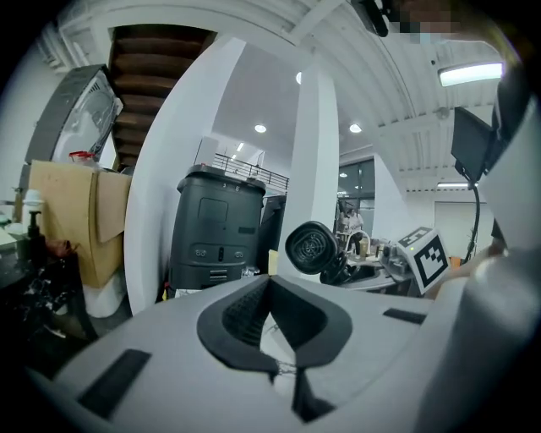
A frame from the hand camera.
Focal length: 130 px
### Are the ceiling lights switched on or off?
Switched on

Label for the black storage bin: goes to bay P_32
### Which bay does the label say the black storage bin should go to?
The label says it should go to bay P_32.

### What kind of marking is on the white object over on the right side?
It has a black-and-white pattern of square blocks, like a printed tracking marker.

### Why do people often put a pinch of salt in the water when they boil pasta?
They add salt so the pasta picks up some flavour while it cooks.

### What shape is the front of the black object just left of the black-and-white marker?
Its front is round, like a disc.

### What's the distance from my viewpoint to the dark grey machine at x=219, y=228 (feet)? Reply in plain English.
It's 2.3ft away.

